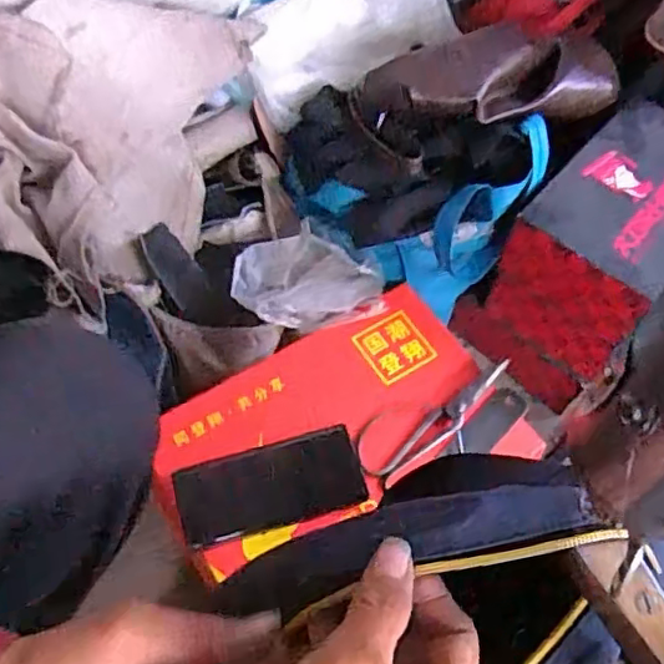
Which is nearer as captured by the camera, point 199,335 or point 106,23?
point 106,23

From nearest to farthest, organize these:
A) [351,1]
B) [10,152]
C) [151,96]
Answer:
[10,152], [151,96], [351,1]

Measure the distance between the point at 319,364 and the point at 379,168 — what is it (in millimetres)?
185

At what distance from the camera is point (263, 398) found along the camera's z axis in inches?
24.73

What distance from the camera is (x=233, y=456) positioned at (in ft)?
1.962

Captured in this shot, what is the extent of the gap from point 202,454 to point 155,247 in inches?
8.47

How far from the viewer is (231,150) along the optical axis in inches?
28.52

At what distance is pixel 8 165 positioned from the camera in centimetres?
54.9

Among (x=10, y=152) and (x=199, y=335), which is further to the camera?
(x=199, y=335)

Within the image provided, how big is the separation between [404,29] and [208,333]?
0.350 metres

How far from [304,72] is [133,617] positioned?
1.811 feet

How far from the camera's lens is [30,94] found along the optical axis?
1.839 ft

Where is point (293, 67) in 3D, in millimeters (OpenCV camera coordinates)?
(-37, -254, 693)

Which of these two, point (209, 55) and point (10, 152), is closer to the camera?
point (10, 152)

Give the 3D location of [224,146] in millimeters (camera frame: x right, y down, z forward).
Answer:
(-108, -187, 722)

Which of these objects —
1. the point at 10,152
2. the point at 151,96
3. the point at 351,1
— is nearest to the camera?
the point at 10,152

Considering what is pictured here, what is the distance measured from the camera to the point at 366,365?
647 millimetres

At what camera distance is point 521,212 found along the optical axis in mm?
620

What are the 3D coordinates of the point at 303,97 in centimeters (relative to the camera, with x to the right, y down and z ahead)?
(-2.8, -22.5, 69.3)

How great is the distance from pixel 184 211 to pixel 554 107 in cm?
35.5

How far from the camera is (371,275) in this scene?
2.186 feet

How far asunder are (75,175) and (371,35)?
32.7 cm

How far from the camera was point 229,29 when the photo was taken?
2.106 ft
